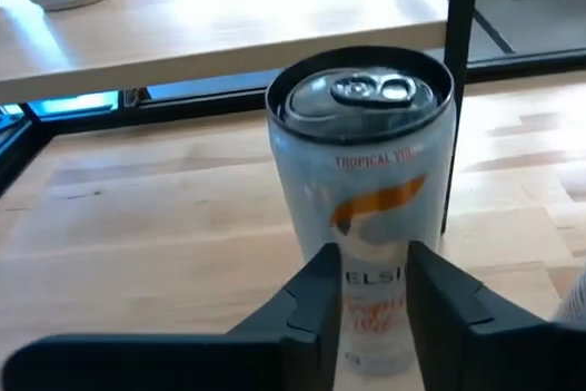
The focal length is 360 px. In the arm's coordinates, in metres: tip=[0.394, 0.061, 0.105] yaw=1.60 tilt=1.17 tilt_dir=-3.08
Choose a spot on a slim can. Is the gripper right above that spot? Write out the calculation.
Slim can: at (360, 100)
Going straight down, the gripper lands at: (370, 261)
Offset right in the image ≈ 0.000 m
Offset up in the image ≈ 0.021 m
Image right, in the arm's axes = (cos(yaw), sin(yaw)) = (cos(1.60), sin(1.60)) = (-0.029, 1.000)
Image up, in the arm's axes = (-sin(yaw), cos(yaw)) = (-1.000, -0.029)
Move = offset right * image right + offset up * image up = 0.000 * (-0.029, 1.000) + 0.021 * (-1.000, -0.029) = (-0.021, -0.001) m
New position = tip + move = (0.394, 0.061) + (-0.021, -0.001) = (0.373, 0.060) m
Distance to move = sqrt((-0.021)^2 + (-0.001)^2) = 0.021 m
Lined up (within 0.02 m)? 0.021 >= 0.02, so no
